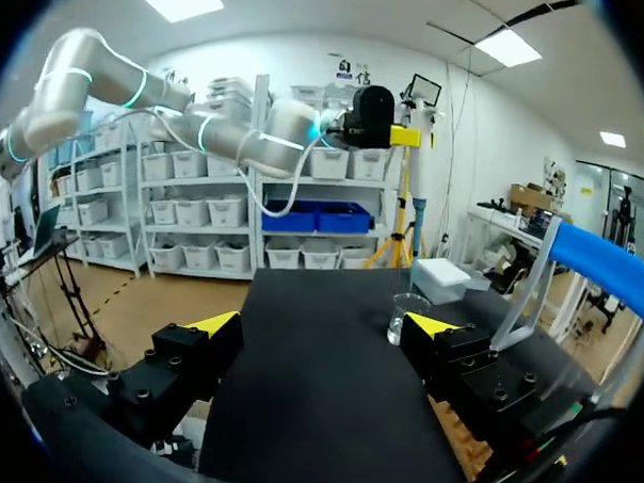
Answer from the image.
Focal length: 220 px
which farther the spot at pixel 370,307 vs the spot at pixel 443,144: the spot at pixel 443,144
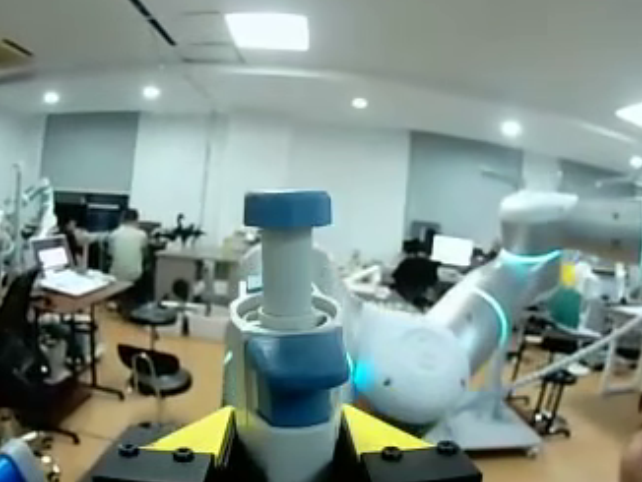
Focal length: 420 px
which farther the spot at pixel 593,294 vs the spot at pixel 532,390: the spot at pixel 593,294
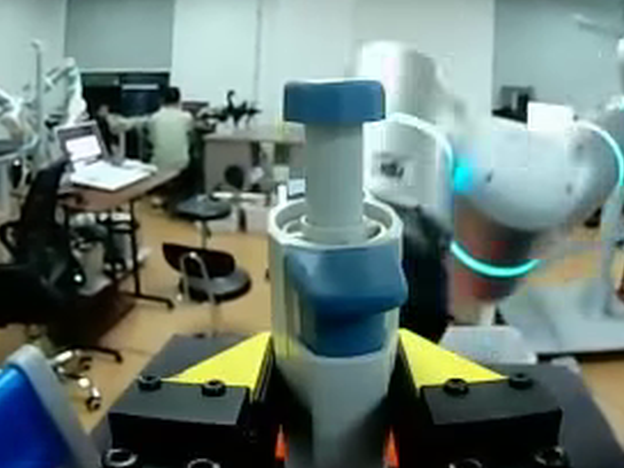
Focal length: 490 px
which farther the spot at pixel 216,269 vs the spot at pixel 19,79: the spot at pixel 19,79
